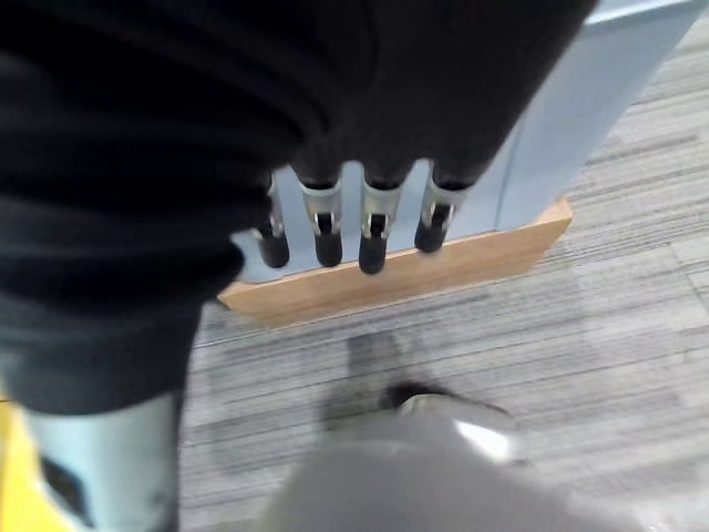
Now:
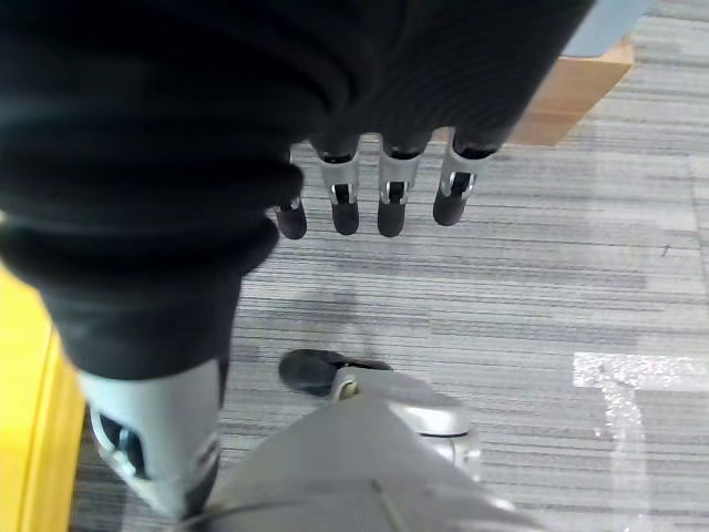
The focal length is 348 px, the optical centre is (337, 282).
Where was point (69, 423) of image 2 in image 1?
out of view
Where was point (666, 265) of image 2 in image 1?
[694, 372]
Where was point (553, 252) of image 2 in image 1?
[566, 387]
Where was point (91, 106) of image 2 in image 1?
on the gripper
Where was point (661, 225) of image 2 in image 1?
[671, 327]
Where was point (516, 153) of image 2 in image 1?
[492, 289]
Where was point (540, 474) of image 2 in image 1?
out of view
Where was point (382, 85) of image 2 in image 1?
on the gripper
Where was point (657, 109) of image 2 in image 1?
[619, 206]
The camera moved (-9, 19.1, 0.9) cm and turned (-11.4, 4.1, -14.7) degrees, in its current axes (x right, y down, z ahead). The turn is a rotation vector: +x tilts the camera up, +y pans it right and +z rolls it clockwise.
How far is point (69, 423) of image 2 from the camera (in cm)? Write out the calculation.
Same point in image 1: out of view, so can't triangulate
Estimated depth ~ 39.3 cm
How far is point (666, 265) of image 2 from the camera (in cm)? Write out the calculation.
Same point in image 1: (694, 372)
Lens distortion: small
With the camera's turn undone = (694, 372) rotated by (11.4, -4.1, 14.7) degrees = (609, 372)
Shift in y = 372 - 265 = 107 px
Pixels from centre = 372 - 282 = 90 px
Depth = (focal length * move down - pixels from centre * move ahead) / shift = (348 * 19.1 - 90 * 0.9) / 107 = (6646.8 - 81) / 107 = 6565.8 / 107 = 61.4 cm
